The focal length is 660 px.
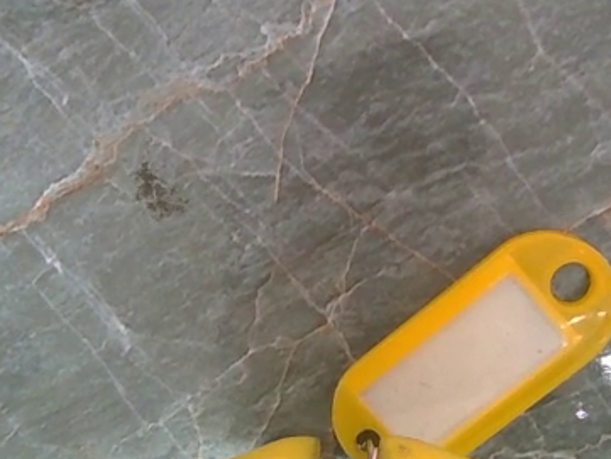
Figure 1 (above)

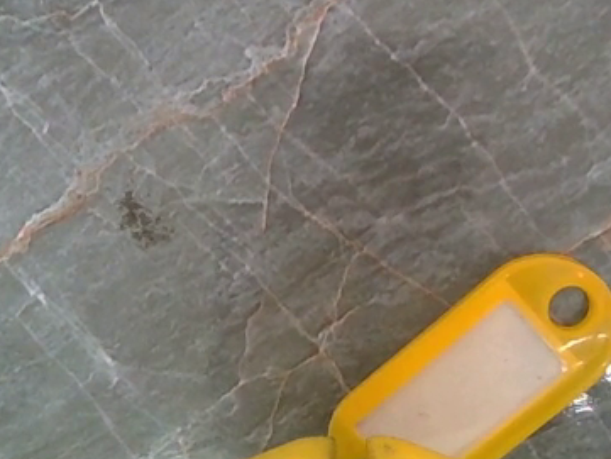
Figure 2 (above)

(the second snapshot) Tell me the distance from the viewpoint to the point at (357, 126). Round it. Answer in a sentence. The camera is 9 centimetres from the point at (357, 126).
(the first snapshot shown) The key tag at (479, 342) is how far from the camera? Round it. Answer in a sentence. The camera is 10 centimetres from the key tag at (479, 342).
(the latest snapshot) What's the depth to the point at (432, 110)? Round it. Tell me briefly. 9 centimetres.
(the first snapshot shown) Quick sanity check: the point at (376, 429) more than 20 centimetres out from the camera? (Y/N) N.
